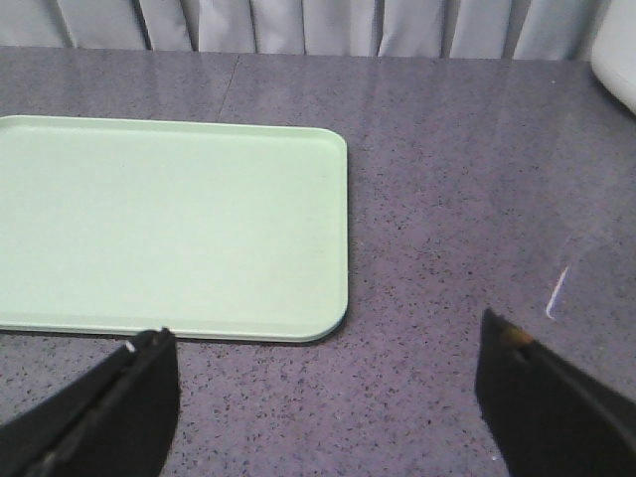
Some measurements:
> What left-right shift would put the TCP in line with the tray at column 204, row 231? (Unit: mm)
For the tray at column 204, row 231: 97 mm left.
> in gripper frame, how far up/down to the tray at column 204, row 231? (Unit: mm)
The gripper should go 74 mm down.
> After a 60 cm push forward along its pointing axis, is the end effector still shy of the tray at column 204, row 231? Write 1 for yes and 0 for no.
0
